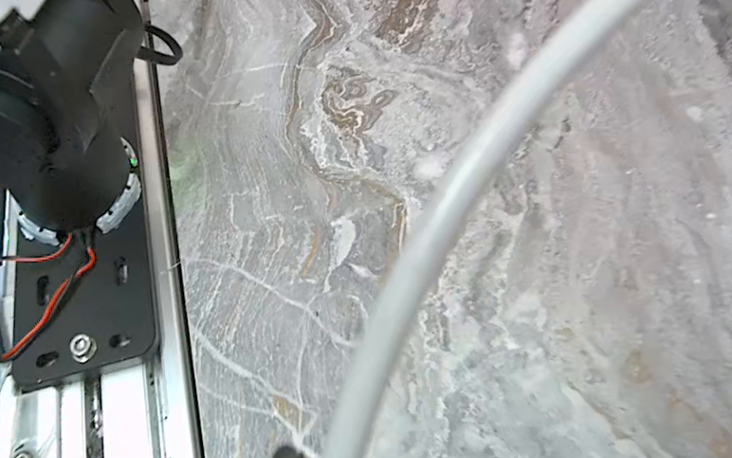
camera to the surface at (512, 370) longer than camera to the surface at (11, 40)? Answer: yes
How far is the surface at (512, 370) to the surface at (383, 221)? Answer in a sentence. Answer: Measured in 3D, the distance from the surface at (512, 370) to the surface at (383, 221) is 9.6cm.
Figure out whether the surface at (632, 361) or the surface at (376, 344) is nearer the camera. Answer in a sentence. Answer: Depth-wise, of the surface at (376, 344) and the surface at (632, 361), the nearer is the surface at (376, 344).
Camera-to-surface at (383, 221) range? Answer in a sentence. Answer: The distance from the camera to the surface at (383, 221) is 36.4cm.
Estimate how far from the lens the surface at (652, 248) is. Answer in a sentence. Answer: Along the camera's viewing axis, the surface at (652, 248) is 36.5cm out.
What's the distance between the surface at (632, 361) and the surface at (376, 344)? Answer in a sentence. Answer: The Euclidean distance from the surface at (632, 361) to the surface at (376, 344) measures 28.9cm.
